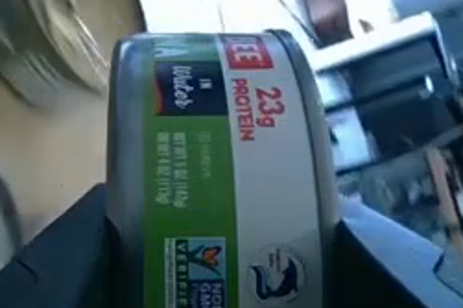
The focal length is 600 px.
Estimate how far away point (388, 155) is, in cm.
318.8
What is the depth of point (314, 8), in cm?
398.6
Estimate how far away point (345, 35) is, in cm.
388.2
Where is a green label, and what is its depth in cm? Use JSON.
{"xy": [220, 235], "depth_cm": 7.9}
